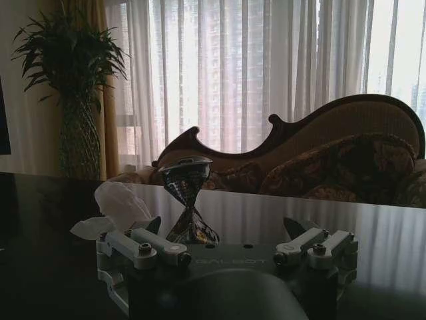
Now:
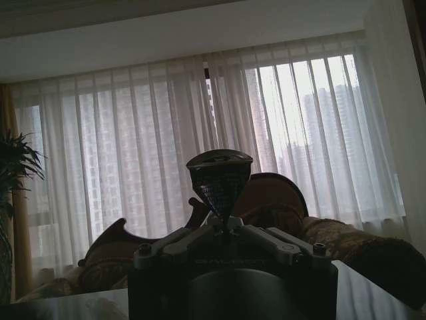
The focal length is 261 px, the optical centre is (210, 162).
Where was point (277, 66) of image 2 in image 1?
out of view
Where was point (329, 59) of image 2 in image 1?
out of view
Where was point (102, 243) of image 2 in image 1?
[175, 148]
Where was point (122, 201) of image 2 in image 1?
[199, 112]
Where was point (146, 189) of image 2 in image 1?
[224, 101]
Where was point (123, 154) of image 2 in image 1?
[205, 60]
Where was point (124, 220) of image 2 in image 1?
[197, 129]
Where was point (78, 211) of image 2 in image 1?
[157, 117]
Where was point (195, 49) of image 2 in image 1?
out of view
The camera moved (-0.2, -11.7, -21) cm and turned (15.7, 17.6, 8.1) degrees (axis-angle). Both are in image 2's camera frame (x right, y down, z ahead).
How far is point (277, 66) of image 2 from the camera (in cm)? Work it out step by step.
In image 1: out of view, so can't triangulate
Estimated depth ≈ 262.8 cm
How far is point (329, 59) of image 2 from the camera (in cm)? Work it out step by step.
In image 1: out of view, so can't triangulate
Estimated depth ≈ 261.6 cm
